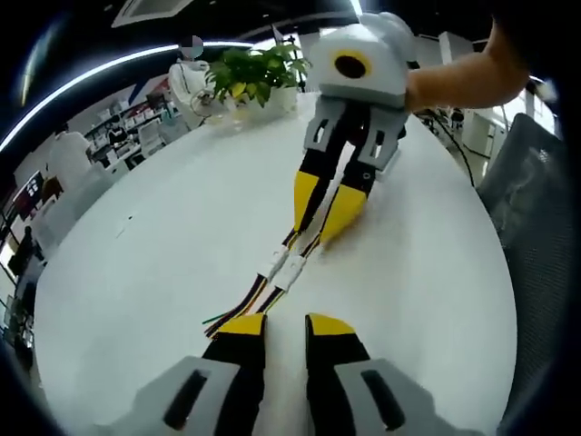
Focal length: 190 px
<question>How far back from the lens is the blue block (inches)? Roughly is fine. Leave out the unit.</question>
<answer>No blue block in this image.</answer>
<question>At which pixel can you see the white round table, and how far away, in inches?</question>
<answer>(163, 227), 9 inches</answer>
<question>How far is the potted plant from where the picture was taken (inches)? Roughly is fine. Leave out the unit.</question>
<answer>18</answer>
